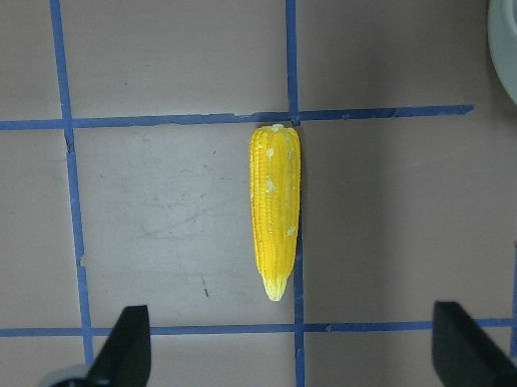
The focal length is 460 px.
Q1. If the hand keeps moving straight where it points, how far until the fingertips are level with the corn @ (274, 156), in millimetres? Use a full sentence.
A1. The approach depth from the fingertips to the corn @ (274, 156) is about 279 mm.

